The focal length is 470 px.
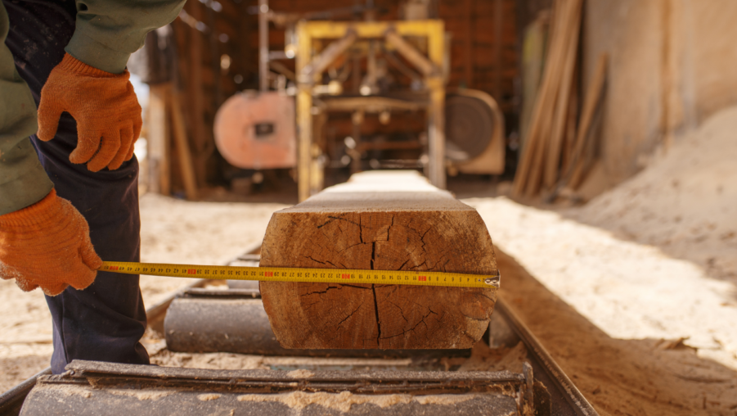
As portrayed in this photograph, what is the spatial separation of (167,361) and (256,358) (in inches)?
12.3

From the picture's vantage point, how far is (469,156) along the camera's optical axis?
5583mm

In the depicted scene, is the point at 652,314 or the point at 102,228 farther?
the point at 652,314

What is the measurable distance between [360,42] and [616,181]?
3.26 meters

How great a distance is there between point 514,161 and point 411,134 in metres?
2.34

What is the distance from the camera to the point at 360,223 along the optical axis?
1095 millimetres

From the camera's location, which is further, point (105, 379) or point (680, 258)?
point (680, 258)

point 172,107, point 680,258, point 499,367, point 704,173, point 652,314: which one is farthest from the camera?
point 172,107

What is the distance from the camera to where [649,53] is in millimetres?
4496

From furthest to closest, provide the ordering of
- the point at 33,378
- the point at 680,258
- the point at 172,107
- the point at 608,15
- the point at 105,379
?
the point at 172,107 → the point at 608,15 → the point at 680,258 → the point at 33,378 → the point at 105,379

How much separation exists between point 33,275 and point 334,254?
2.24 feet

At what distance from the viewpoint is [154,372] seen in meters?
1.02

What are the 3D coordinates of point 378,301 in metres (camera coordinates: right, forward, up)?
(0.02, 1.12, -0.23)

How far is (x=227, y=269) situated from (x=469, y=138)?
4.77 m

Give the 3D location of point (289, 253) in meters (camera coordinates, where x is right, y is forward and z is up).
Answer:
(-0.19, 1.10, -0.11)

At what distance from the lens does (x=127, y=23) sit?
1.10m

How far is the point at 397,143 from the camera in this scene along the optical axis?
7.03 m

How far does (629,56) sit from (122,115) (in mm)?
5223

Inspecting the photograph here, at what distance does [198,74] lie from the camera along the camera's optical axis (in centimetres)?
797

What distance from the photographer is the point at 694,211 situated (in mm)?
3277

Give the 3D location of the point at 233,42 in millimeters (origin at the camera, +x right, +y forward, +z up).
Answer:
(-2792, 9762, 3418)

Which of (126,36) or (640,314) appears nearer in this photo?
(126,36)

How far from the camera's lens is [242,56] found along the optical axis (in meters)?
10.1
